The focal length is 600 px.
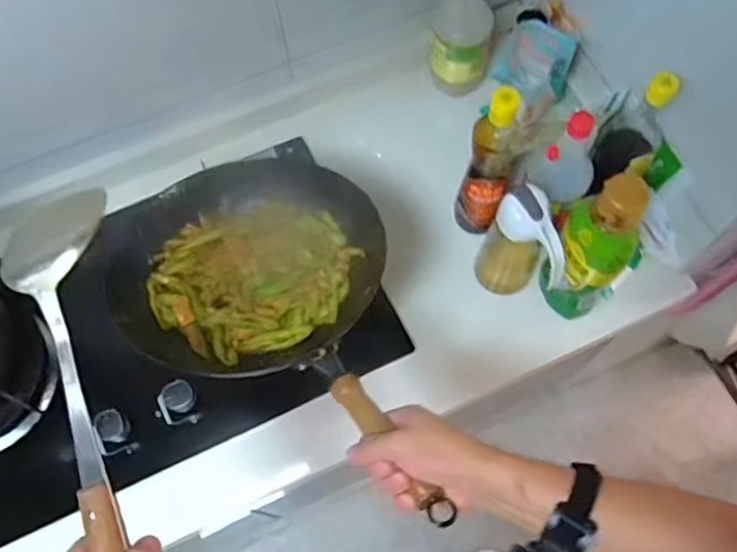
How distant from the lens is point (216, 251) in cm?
79.5

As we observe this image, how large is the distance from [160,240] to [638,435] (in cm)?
145.4

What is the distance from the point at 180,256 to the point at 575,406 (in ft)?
4.232

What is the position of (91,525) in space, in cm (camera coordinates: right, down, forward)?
(-19.9, 18.2, 42.0)

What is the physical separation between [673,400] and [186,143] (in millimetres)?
1461

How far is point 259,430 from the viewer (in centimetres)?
160.6

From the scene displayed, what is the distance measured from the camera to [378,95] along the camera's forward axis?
106.9 centimetres

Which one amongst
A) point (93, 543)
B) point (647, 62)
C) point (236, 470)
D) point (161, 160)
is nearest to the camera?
point (93, 543)

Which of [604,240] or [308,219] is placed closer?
[604,240]

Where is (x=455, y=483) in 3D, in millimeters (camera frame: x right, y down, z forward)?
(76, 182, 497)

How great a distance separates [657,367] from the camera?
5.524 ft

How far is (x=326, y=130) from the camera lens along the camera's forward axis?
3.456ft

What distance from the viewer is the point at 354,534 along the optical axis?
1569 millimetres

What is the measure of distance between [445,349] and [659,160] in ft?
1.337

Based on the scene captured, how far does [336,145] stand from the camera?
1068 mm

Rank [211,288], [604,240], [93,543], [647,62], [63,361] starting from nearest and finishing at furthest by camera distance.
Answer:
[93,543] → [63,361] → [604,240] → [211,288] → [647,62]

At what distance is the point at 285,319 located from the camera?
2.447 feet

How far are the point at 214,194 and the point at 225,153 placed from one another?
23.6 cm

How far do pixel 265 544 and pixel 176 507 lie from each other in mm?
259

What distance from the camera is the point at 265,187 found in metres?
0.828

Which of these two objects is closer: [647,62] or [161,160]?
[647,62]

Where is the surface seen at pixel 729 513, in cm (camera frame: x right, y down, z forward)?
(27.5, 18.1, 42.2)

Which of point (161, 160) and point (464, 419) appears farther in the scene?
point (464, 419)
